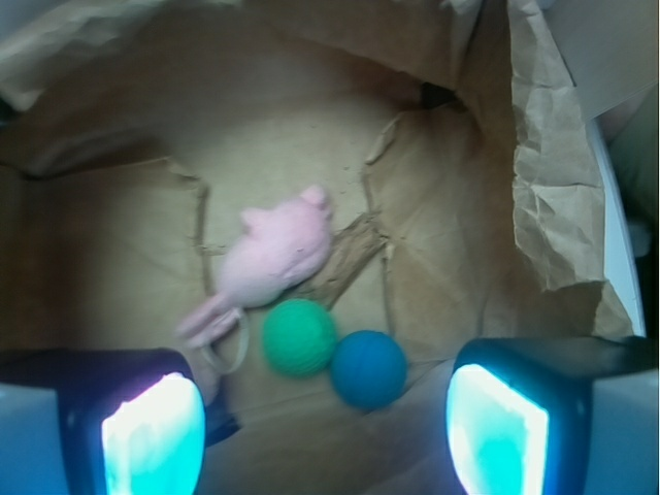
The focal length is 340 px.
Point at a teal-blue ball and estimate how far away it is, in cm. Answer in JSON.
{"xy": [368, 368], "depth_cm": 16.4}
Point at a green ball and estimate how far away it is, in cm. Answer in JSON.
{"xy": [297, 337], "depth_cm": 16.5}
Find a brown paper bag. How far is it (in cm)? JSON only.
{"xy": [535, 197], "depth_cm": 11.3}
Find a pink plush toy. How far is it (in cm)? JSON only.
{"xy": [274, 258], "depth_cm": 16.3}
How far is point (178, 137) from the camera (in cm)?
19.5
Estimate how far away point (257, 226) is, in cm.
16.7
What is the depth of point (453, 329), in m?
0.197
